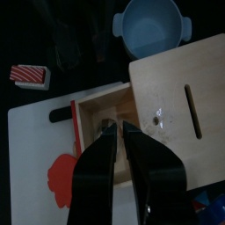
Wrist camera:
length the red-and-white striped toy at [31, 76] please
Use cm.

Maybe 8.3 centimetres.

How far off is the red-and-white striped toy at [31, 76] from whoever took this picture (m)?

Roughly 0.293 metres from the viewpoint.

